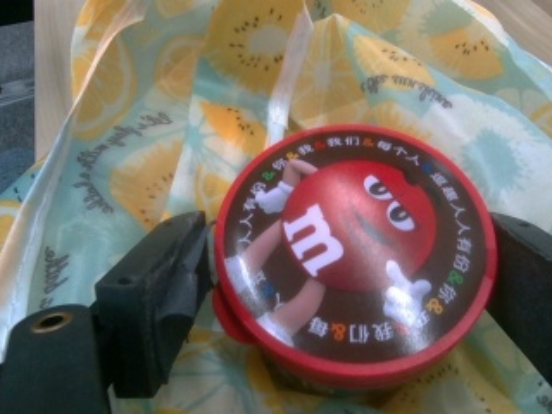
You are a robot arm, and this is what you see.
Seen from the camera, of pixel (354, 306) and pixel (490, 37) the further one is pixel (490, 37).
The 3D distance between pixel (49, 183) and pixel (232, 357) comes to eighty-seven millimetres.
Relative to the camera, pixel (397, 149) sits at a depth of eighty-one millimetres.
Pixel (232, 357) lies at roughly one hundred one millimetres from the camera.
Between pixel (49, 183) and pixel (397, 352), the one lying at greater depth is pixel (49, 183).
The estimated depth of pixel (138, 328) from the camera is sixty-three millimetres.
